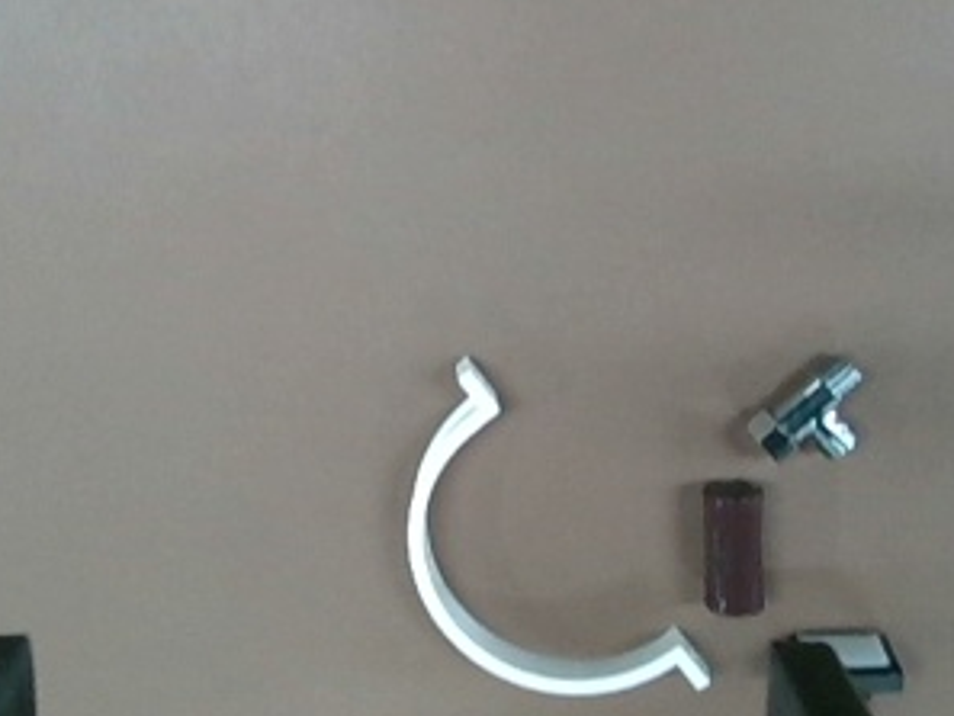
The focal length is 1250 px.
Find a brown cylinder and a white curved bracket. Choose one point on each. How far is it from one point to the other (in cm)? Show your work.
Brown cylinder: at (730, 499), depth ≈ 59.8 cm
White curved bracket: at (550, 675), depth ≈ 62.1 cm
Gap in the image plane ≈ 12.6 cm
Depth gap = 62.1 - 59.8 = 2.3 cm
Total distance = √(gap in the image plane² + depth gap²) = √(12.6² + 2.3²) = 12.8 cm
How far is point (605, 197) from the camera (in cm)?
60.4
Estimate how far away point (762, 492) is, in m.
0.619
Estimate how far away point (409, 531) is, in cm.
61.5
